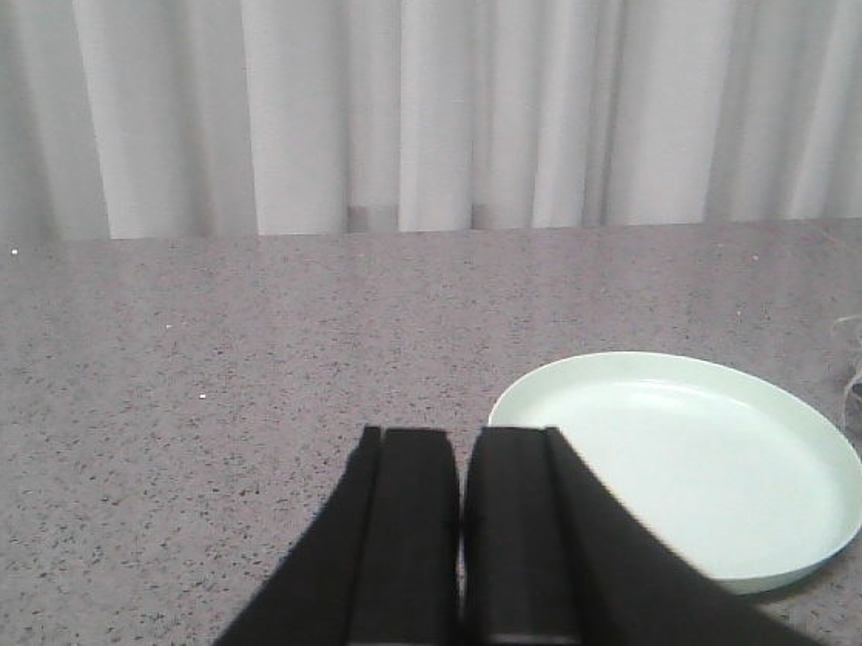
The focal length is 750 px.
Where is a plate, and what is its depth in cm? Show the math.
Location: (727, 464)
Endpoints: (569, 358), (840, 548)
Size in the image = sqrt((840 - 569)**2 + (548 - 358)**2) = 331 px
Physical size ~ 18.1 cm
Distance from the camera = focal length * physical size / size in the image = 750 * 18.1 / 331 = 41.0 cm
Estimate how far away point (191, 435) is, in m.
0.422
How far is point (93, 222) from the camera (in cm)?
70.9
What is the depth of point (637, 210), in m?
0.764
